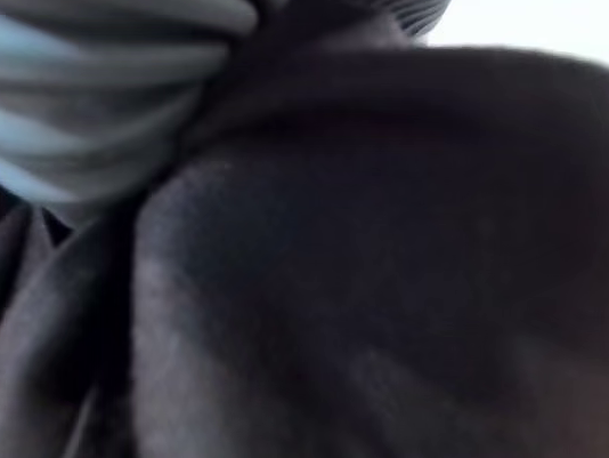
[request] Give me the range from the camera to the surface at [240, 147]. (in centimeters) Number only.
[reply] 6.6
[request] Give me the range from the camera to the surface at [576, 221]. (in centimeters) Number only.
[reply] 5.6
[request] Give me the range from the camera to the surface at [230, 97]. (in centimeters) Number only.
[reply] 6.6
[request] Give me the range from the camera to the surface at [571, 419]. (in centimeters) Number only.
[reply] 6.2
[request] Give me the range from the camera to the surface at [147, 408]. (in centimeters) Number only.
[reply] 6.1
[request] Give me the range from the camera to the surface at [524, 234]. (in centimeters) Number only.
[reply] 5.6
